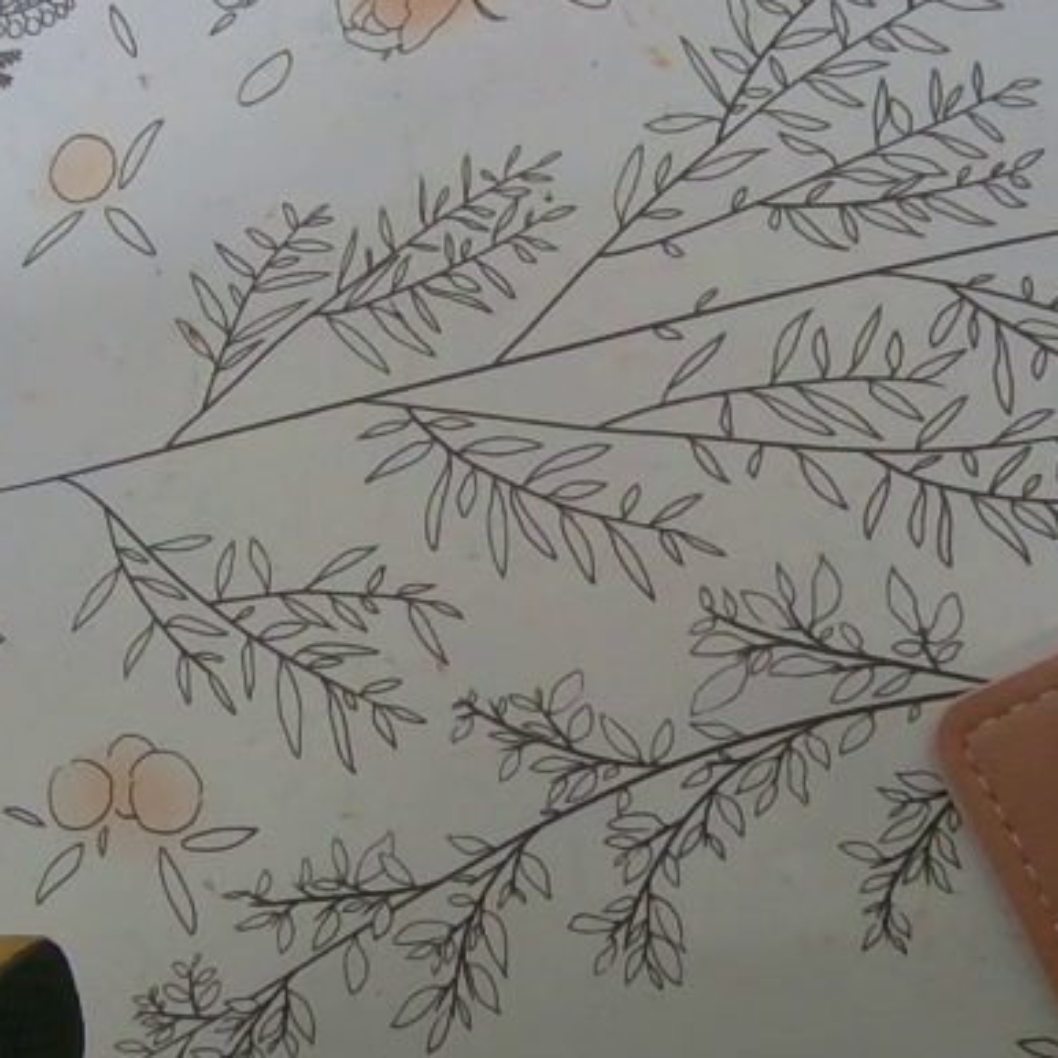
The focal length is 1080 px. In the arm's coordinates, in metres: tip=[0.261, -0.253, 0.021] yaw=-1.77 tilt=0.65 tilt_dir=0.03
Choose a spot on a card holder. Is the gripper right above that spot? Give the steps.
Card holder: pixel (1007, 749)
Spot straight below the gripper: (619, 960)
Offset right in the picture: about 0.039 m
Offset up in the picture: about 0.020 m
Picture right, in the arm's axes = (cos(yaw), sin(yaw)) = (cos(-1.77), sin(-1.77)) = (-0.198, -0.980)
Picture up, in the arm's axes = (-sin(yaw), cos(yaw)) = (0.980, -0.198)
Move = offset right * picture right + offset up * picture up = 0.039 * (-0.198, -0.980) + 0.020 * (0.980, -0.198) = (0.012, -0.042) m
Target = tip + move = (0.261, -0.253) + (0.012, -0.042) = (0.273, -0.295) m
Distance to move = sqrt(0.012^2 + (-0.042)^2) = 0.044 m
Lined up (within 0.02 m)? 0.044 >= 0.02, so no
